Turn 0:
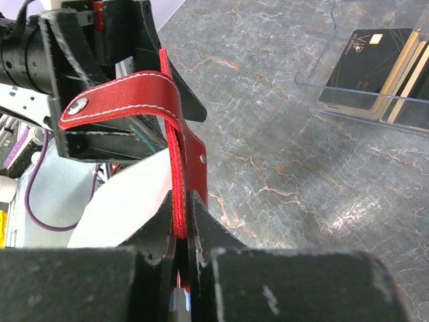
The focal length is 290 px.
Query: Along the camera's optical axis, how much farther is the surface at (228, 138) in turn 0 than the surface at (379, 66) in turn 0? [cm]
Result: 11.5
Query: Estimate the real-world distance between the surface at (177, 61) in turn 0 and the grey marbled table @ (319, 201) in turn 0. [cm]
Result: 38.6
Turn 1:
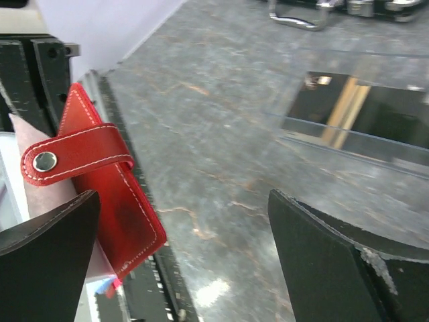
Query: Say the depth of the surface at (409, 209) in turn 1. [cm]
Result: 29.3
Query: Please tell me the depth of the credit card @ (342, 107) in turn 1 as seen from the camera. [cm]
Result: 34.8
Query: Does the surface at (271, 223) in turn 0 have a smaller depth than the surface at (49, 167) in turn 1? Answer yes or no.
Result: No.
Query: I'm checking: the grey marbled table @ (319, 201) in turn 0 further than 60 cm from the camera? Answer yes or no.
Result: No.
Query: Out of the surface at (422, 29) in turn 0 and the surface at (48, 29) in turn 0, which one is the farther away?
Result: surface at (422, 29) in turn 0
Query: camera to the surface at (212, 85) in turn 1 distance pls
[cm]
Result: 49.4
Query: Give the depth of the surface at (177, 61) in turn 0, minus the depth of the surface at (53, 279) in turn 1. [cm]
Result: 46.2
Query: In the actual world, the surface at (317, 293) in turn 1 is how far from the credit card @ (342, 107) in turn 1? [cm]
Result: 29.3
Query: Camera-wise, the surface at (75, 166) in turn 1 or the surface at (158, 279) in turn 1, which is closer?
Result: surface at (75, 166) in turn 1
